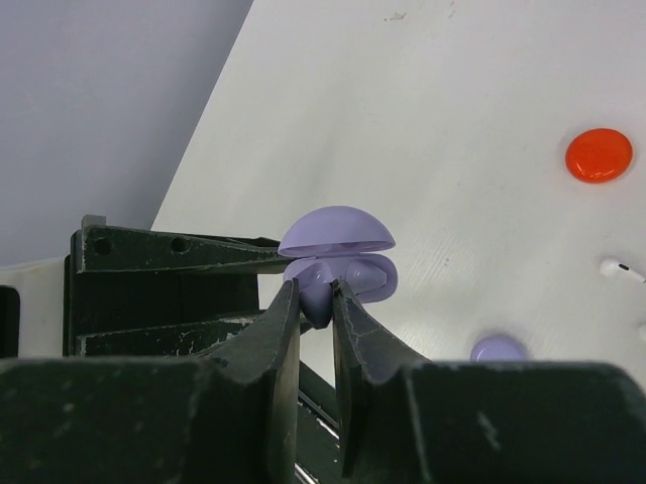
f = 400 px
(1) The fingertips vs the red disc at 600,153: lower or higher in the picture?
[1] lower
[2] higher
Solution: [1]
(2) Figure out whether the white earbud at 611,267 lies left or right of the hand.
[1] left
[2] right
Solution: [2]
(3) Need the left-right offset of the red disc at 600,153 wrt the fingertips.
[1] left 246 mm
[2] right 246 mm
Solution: [2]
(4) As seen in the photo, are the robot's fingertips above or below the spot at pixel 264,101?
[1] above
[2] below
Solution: [2]
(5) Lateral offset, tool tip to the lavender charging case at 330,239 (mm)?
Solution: Right 5 mm.
